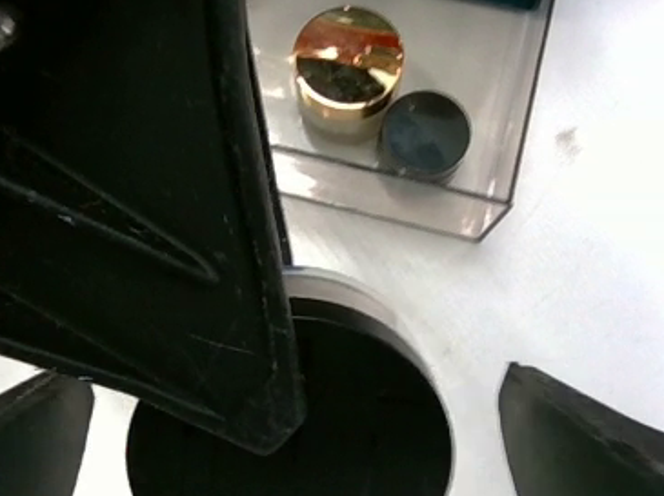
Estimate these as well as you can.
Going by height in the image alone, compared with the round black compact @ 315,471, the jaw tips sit higher.
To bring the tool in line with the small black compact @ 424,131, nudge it right.
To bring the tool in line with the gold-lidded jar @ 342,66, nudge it right.
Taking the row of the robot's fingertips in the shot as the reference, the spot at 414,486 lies below it.
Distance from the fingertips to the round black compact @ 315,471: 0.8 inches.
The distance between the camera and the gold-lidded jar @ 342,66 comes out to 13.9 inches.
